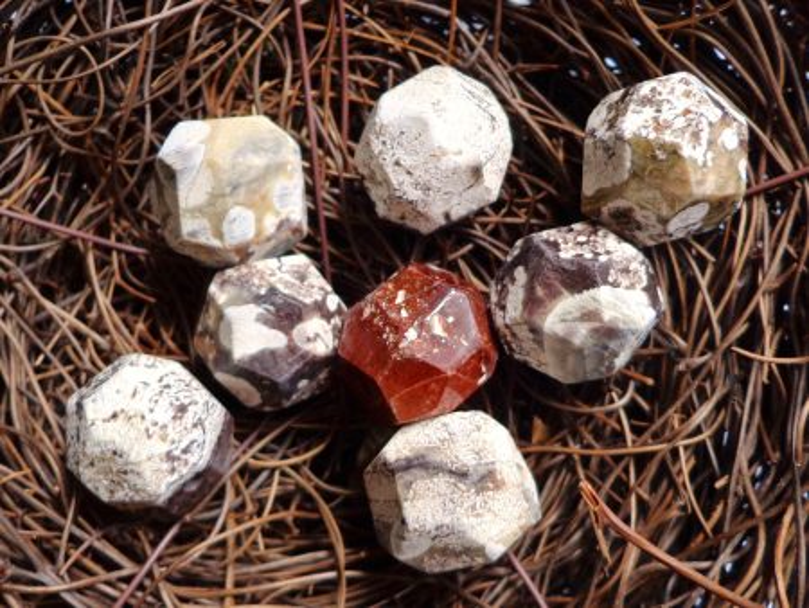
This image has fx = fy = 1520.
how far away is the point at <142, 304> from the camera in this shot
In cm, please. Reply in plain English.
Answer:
The camera is separated from the point at <142, 304> by 19.8 cm.
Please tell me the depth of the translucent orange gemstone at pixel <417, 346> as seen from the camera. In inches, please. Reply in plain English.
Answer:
In this image, the depth of the translucent orange gemstone at pixel <417, 346> is roughly 7.1 in.
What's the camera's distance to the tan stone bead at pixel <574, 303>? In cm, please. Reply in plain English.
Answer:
The estimated depth of the tan stone bead at pixel <574, 303> from the camera is 18.0 cm.
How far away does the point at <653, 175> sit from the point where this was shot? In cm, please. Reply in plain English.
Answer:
In this image, the depth of the point at <653, 175> is roughly 17.9 cm.
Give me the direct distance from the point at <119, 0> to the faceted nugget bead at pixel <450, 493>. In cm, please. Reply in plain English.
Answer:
The point at <119, 0> and the faceted nugget bead at pixel <450, 493> sit about 7.3 cm from each other.
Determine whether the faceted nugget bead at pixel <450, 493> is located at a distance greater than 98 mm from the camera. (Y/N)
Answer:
Y.
